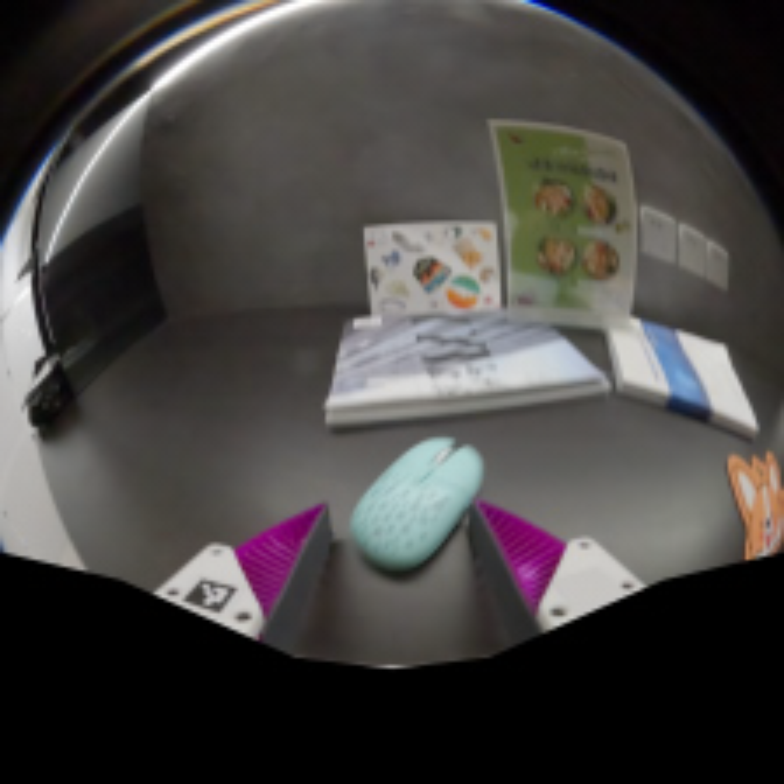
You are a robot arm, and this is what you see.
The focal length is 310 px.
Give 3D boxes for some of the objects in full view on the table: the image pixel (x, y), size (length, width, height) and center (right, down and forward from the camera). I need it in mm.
1. mint green computer mouse: [411, 512], [94, 47, 51], [20, 72, 180] mm

